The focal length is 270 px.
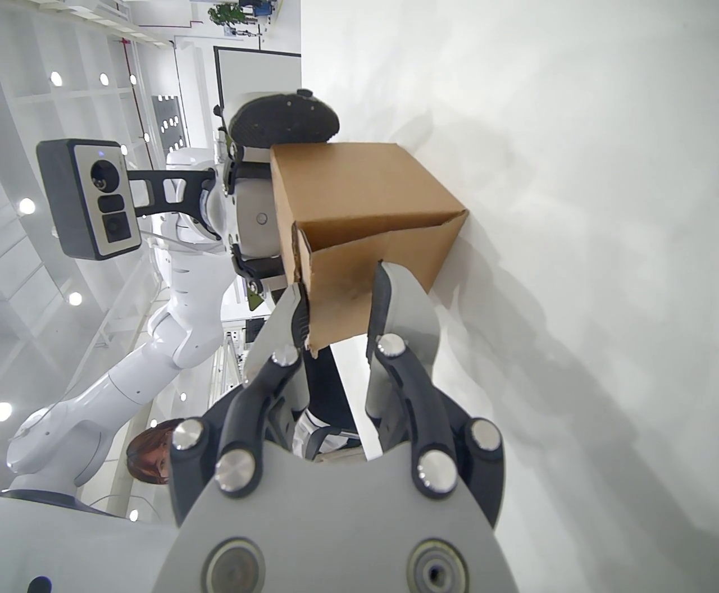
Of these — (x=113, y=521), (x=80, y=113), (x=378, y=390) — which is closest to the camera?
(x=378, y=390)

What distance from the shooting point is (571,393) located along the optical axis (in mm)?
78

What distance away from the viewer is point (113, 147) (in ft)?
0.48

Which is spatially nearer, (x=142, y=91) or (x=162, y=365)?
(x=162, y=365)

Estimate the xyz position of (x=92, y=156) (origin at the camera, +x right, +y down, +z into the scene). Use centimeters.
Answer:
(-14.0, -6.7, 13.4)

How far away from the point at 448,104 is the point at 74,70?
6412 millimetres

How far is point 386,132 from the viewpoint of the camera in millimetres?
179

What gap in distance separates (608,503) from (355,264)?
0.11 metres

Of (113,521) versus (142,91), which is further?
(142,91)

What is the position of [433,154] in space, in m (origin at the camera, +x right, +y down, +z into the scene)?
(0.040, -0.064, 0.133)

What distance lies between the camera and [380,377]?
0.268 feet

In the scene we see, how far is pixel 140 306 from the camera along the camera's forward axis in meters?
5.06

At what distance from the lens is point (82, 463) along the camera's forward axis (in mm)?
389

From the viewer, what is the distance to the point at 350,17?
0.21 m

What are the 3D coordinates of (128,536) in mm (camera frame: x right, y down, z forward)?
(-300, 344, 314)

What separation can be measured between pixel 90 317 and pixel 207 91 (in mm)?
4443

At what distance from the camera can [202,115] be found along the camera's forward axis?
493.7 cm

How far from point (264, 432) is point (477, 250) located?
0.10 meters

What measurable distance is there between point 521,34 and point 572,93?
3.0cm

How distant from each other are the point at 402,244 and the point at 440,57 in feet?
0.29

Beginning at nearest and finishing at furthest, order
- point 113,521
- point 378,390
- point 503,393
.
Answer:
point 378,390
point 503,393
point 113,521

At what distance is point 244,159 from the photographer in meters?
0.15

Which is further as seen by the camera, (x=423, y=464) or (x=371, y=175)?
(x=371, y=175)
